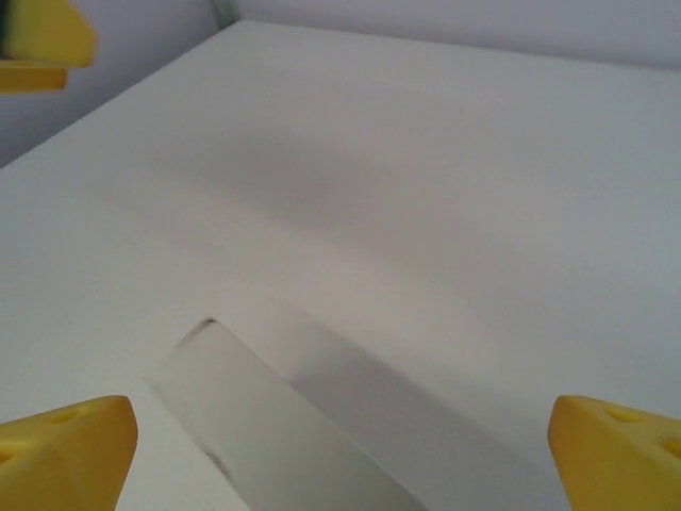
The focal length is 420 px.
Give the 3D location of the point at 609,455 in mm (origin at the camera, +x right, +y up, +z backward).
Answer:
(49, -37, -75)

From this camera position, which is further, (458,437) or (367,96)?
(367,96)

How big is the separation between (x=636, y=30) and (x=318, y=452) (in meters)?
0.56

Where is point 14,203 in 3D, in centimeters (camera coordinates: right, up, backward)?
(-39.5, 6.1, -49.5)

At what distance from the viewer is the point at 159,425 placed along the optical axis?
0.28 m

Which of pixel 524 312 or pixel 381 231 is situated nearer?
pixel 524 312

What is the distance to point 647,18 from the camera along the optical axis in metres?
0.45

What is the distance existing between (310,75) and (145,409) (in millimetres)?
464

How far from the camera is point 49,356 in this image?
33.5 centimetres

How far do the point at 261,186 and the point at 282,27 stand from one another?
42.1 centimetres

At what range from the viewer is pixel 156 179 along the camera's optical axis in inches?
18.71

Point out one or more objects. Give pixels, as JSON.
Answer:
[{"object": "box", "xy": [279, 434]}]

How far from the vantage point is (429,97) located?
48.3 centimetres

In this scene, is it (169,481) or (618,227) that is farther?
(618,227)

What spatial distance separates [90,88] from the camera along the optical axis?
0.68m

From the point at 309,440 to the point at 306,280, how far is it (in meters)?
0.19

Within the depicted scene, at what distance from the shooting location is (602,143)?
0.38 m

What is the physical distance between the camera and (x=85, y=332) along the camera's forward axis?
0.34 m
